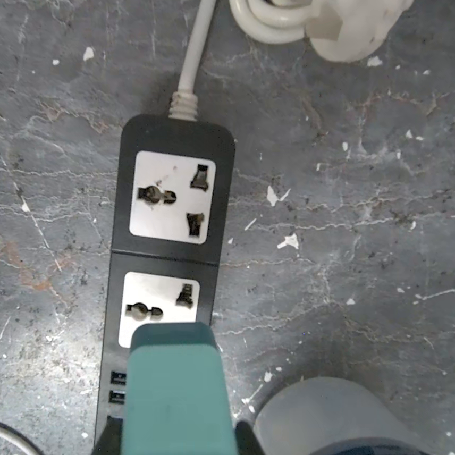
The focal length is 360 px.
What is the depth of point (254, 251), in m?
0.187
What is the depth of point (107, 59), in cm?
17.1
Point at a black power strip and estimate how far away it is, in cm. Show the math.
Location: (173, 187)
Edges: (108, 273), (216, 285)
Apparent size = sqrt((216 - 108)^2 + (285 - 273)^2) = 109 px
Physical size ≈ 4.7 cm
Distance from the camera = focal length * physical size / apparent size = 360 * 4.7 / 109 = 15.5 cm
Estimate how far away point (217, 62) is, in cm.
17.2
